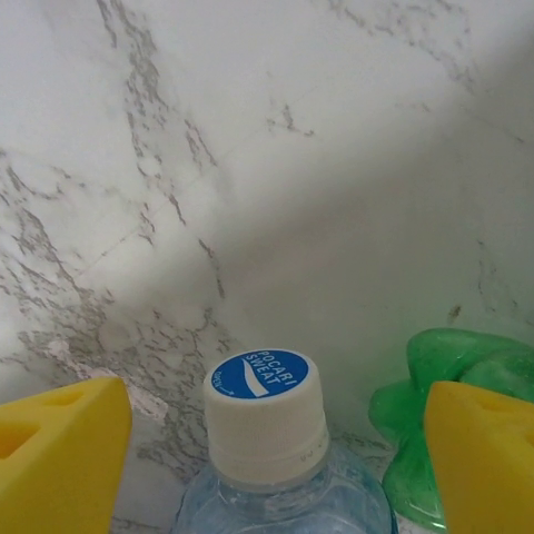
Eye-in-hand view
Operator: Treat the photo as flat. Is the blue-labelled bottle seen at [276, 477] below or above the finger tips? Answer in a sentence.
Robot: In the photo, the blue-labelled bottle seen at [276, 477] is below the finger tips.
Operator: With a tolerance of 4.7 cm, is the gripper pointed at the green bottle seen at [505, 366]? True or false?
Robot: False.
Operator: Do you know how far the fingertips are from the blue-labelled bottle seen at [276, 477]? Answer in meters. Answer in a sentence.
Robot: The blue-labelled bottle seen at [276, 477] lies roughly 0.021 m from the fingertips.
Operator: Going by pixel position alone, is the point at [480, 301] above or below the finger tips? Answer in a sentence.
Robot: In the shot, the point at [480, 301] is above the finger tips.
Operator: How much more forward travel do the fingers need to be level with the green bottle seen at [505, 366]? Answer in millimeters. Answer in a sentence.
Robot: The fingertips would draw level with the green bottle seen at [505, 366] after a forward move of 23 mm.
